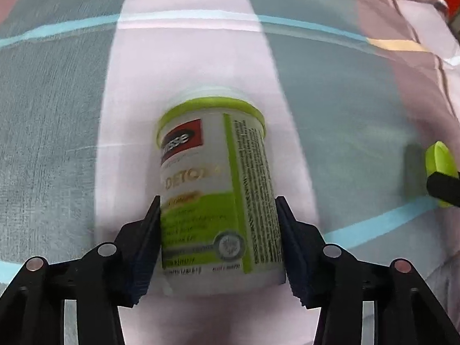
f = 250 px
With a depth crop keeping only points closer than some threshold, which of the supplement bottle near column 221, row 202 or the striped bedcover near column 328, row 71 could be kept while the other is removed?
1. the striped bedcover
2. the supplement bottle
2. the supplement bottle
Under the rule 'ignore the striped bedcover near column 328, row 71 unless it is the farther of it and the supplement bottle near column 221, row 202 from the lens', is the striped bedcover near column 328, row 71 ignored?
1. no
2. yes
1. no
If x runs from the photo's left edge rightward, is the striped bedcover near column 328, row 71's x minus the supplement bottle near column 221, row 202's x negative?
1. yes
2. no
2. no
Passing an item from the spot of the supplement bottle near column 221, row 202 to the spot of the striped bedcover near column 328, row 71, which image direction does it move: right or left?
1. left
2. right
2. right
